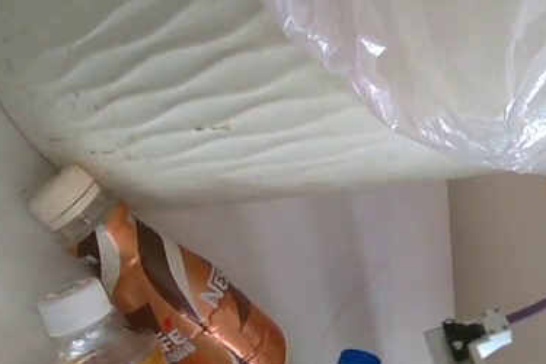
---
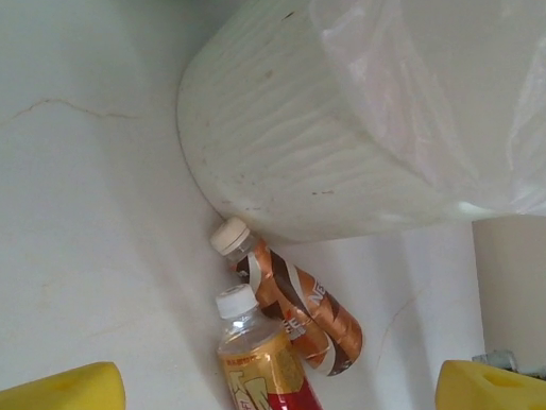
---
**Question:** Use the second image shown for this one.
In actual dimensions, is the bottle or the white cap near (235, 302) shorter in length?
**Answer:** white cap

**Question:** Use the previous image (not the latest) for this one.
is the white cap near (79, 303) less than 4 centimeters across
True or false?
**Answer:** True.

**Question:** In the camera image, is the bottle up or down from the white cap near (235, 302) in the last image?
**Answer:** down

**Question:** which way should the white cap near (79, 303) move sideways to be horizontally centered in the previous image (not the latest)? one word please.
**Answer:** right

